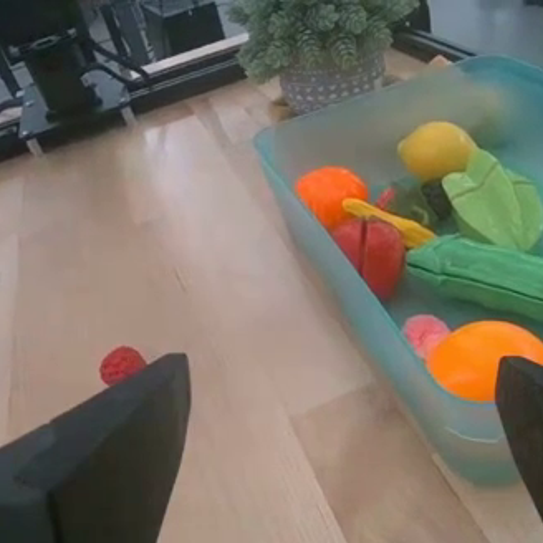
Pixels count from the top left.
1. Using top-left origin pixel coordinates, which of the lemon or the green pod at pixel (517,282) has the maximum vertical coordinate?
The green pod.
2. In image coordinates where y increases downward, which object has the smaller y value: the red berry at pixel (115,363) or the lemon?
The lemon.
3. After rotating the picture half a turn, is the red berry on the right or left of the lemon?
Right.
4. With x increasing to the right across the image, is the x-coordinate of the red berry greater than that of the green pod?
No.
